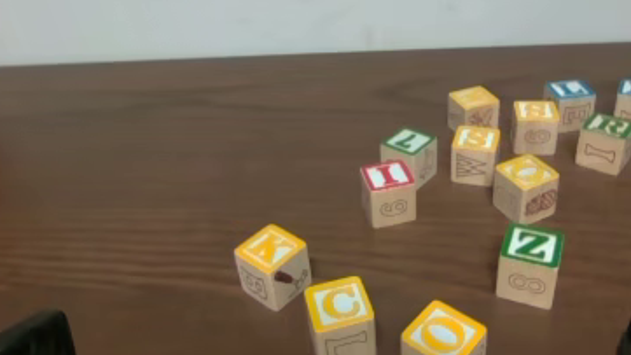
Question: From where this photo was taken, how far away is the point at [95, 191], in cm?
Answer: 44.2

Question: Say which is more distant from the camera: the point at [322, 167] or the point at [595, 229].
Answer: point at [322, 167]

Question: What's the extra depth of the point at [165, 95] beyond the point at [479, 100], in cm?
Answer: 14.5

